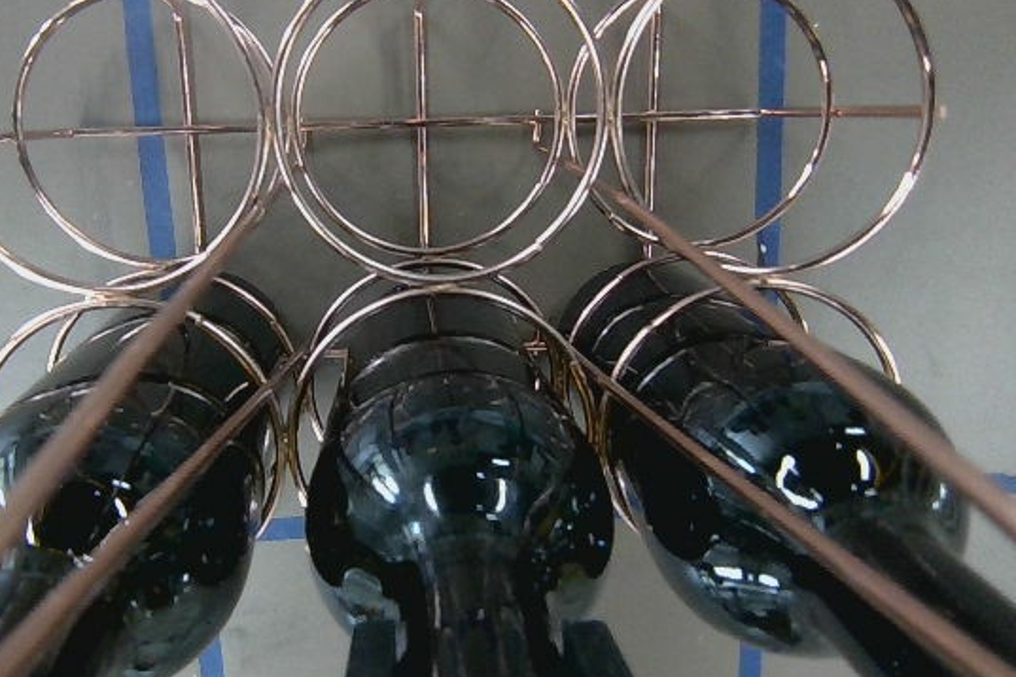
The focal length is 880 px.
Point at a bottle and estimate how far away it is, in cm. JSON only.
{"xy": [458, 507], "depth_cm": 17.6}
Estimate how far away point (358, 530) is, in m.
0.186
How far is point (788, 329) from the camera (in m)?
0.212
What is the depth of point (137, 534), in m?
0.179
